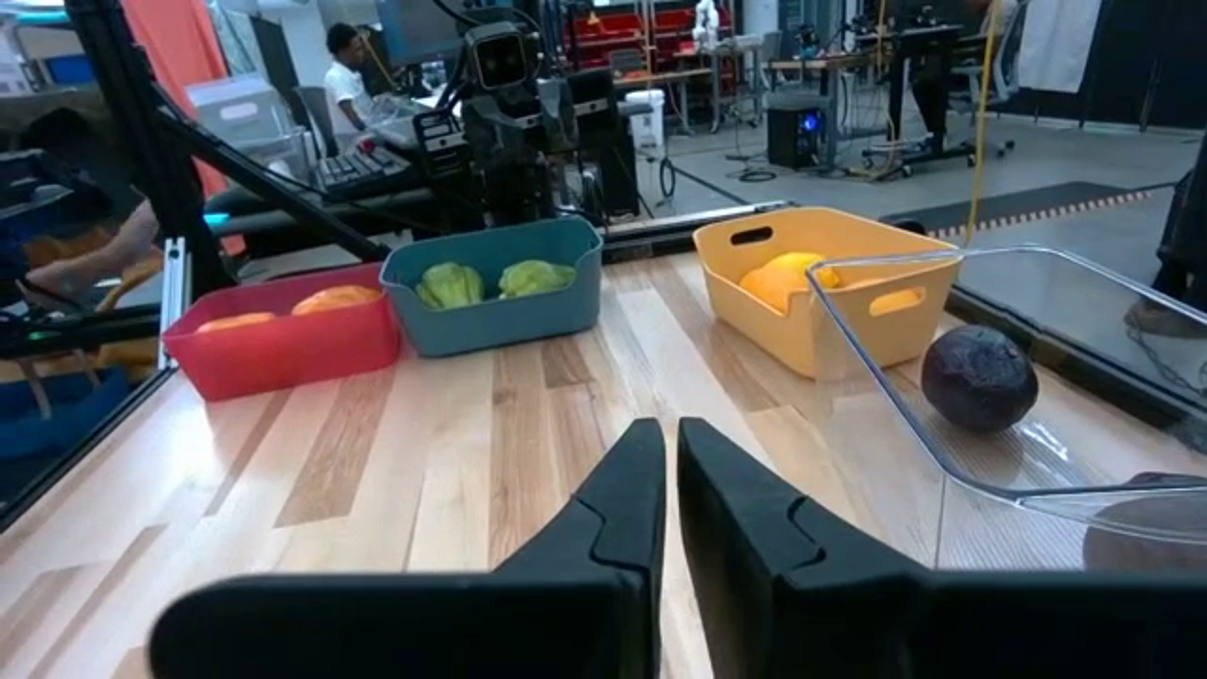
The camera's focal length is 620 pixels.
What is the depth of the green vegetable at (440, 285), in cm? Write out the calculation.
Actual size ≈ 6.0 cm
Edges: (419, 285), (481, 285)
Size in pixels = 481 - 419 = 62 px
Depth = focal length × actual size / size in pixels = 620 × 6.0 / 62 = 60.0 cm
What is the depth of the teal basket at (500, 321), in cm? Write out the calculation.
Actual size ≈ 18.2 cm
Edges: (395, 305), (599, 268)
Size in pixels = √((599 - 395)² + (305 - 268)²) = 207 px
Depth = focal length × actual size / size in pixels = 620 × 18.2 / 207 = 54.5 cm
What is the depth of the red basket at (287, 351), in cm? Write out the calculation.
Actual size ≈ 18.0 cm
Edges: (173, 354), (393, 312)
Size in pixels = √((393 - 173)² + (354 - 312)²) = 224 px
Depth = focal length × actual size / size in pixels = 620 × 18.0 / 224 = 49.8 cm
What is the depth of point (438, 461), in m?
0.42
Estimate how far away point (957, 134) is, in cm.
465.9
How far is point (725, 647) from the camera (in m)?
0.07
